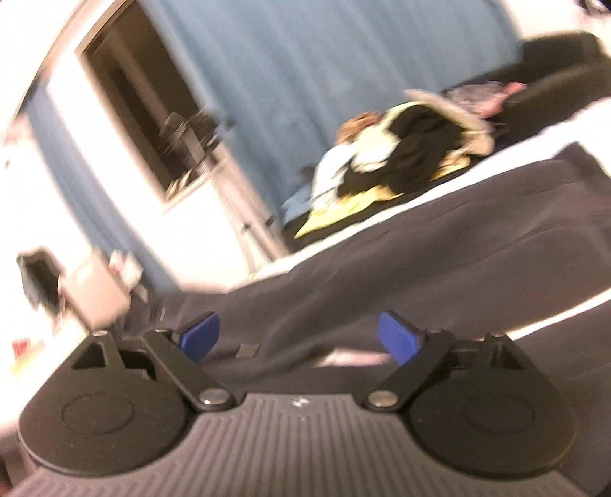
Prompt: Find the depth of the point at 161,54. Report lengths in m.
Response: 1.29

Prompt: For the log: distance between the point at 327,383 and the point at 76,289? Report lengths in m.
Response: 1.38

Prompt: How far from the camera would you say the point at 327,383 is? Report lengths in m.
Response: 0.22

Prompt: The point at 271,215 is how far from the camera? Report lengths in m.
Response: 1.35

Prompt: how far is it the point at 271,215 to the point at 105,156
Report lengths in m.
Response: 1.38

